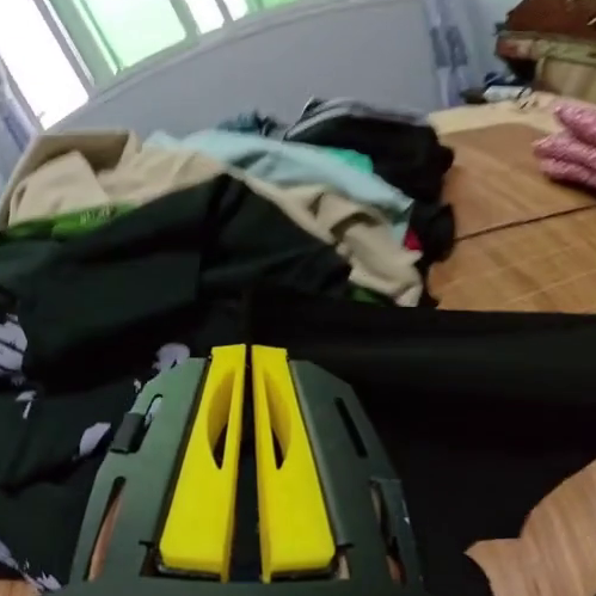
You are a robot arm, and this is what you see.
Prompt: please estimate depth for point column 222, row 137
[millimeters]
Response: Somewhere near 427 millimeters.

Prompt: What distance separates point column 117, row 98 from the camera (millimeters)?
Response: Roughly 1522 millimeters from the viewpoint.

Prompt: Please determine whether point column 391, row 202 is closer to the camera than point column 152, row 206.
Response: No.

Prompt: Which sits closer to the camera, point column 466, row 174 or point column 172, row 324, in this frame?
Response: Point column 172, row 324 is nearer the lens.

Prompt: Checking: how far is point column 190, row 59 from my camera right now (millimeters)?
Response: Looks like 1529 millimeters.

